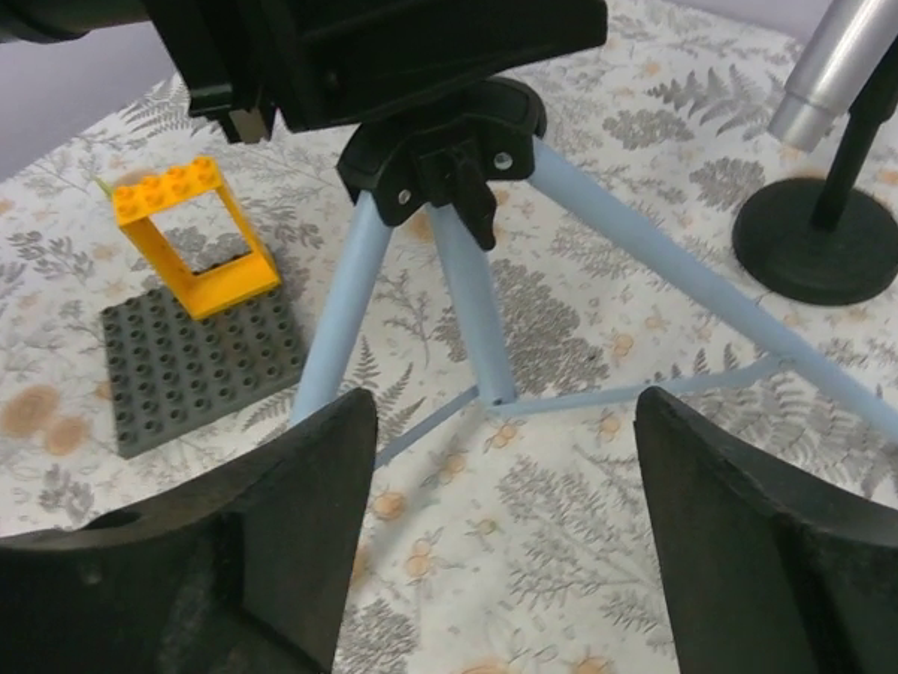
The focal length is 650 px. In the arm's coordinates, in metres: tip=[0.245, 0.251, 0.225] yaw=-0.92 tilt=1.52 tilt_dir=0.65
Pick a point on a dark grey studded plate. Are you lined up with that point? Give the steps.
Dark grey studded plate: at (192, 368)
Spot straight below the gripper: (559, 619)
Offset right in the image ≈ -0.235 m
Offset up in the image ≈ 0.158 m
Image right, in the arm's axes = (cos(yaw), sin(yaw)) = (cos(-0.92), sin(-0.92)) = (0.606, -0.796)
Image up, in the arm's axes = (-sin(yaw), cos(yaw)) = (0.796, 0.606)
Move = offset right × image right + offset up × image up = -0.235 × (0.606, -0.796) + 0.158 × (0.796, 0.606) = (-0.017, 0.283) m
Target = tip + move = (0.245, 0.251) + (-0.017, 0.283) = (0.228, 0.534) m
Distance to move = √((-0.017)² + 0.283²) = 0.284 m
Lined up (within 0.02 m)? 0.284 ≥ 0.02, so no
